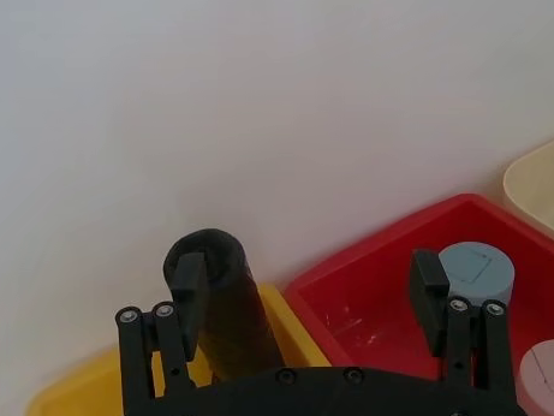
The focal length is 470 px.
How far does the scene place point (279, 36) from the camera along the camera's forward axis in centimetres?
26.7

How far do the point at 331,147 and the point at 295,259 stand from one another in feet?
0.278

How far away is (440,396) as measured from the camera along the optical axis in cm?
10.9

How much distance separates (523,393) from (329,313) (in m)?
0.155

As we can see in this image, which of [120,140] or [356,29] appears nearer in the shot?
[120,140]

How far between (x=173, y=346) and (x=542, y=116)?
39.1cm

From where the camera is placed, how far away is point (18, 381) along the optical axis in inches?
11.96

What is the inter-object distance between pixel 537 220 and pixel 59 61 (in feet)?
1.063

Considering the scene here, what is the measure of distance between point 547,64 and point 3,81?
15.09 inches

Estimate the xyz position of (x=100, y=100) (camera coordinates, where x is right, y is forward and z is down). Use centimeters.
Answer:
(-8.8, 24.1, -5.4)

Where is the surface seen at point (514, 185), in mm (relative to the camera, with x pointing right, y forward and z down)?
(211, 411, -20)

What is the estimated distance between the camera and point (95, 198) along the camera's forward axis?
0.266m

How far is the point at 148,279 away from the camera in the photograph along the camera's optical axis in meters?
0.303

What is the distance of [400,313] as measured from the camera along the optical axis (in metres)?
0.385

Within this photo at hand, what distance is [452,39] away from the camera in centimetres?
32.3

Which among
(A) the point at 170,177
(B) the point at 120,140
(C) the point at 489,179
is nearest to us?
(B) the point at 120,140

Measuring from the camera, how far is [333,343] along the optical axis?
0.972 feet

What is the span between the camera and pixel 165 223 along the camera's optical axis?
290mm

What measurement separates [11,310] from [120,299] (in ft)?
0.200

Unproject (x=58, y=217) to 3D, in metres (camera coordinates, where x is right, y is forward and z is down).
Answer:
(-0.119, 0.261, 0.005)

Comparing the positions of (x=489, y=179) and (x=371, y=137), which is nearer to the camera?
(x=371, y=137)

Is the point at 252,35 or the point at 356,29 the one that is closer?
the point at 252,35

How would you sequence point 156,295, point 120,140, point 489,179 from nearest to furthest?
1. point 120,140
2. point 156,295
3. point 489,179
